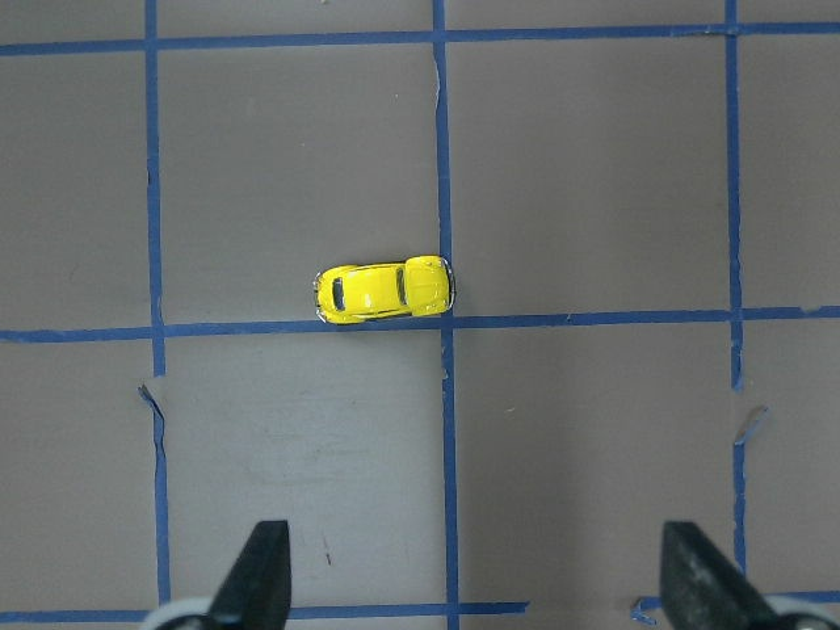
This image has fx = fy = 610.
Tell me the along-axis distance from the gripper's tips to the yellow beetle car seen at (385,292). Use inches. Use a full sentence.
Projected onto the approach axis, the distance from the fingertips to the yellow beetle car seen at (385,292) comes to 12.3 inches.
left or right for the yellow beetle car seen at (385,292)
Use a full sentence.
The side of the gripper that the yellow beetle car seen at (385,292) is on is the left.
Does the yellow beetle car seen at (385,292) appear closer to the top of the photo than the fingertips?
Yes.
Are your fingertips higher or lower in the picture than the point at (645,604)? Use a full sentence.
In the picture, the fingertips appear higher than the point at (645,604).
